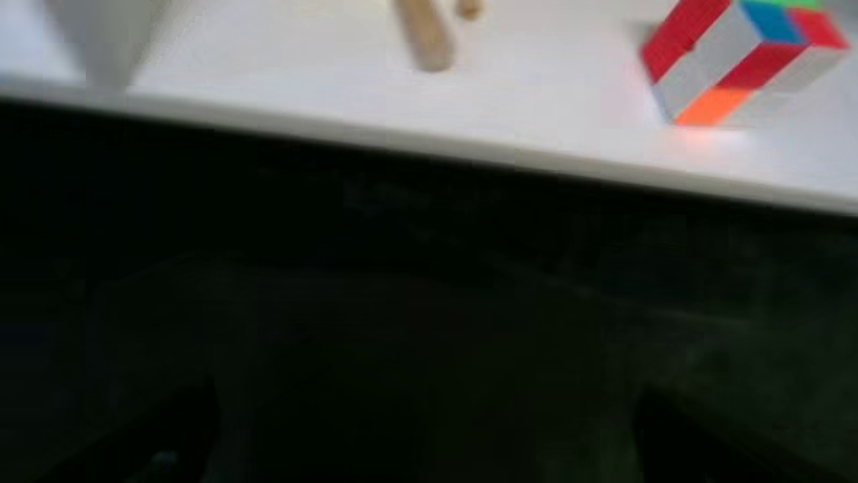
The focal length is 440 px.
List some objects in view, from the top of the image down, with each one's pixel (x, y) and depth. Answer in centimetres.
small wooden piece: [431, 43]; 19.6 cm
colorful puzzle cube: [711, 62]; 18.9 cm

